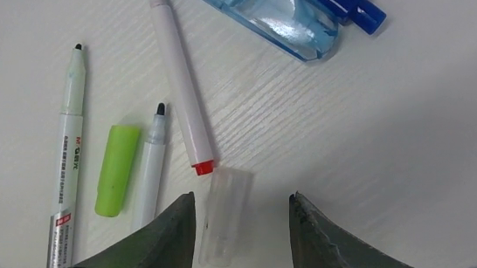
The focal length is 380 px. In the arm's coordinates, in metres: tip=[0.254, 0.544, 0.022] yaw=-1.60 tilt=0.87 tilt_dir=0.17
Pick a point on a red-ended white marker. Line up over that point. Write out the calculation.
Red-ended white marker: at (177, 79)
Where the gripper would land: (245, 197)
Error right in the image ≈ -0.027 m
Error up in the image ≈ 0.049 m
Image right, in the arm's axes = (cos(yaw), sin(yaw)) = (cos(-1.60), sin(-1.60)) = (-0.029, -1.000)
Image up, in the arm's axes = (-sin(yaw), cos(yaw)) = (1.000, -0.029)
Move = error right × image right + error up × image up = -0.027 × (-0.029, -1.000) + 0.049 × (1.000, -0.029) = (0.050, 0.026) m
Goal = tip + move = (0.254, 0.544) + (0.050, 0.026) = (0.304, 0.570) m
Distance to move = √(0.050² + 0.026²) = 0.056 m
Lined up before moving (within 0.02 m)? 0.056 ≥ 0.02, so no
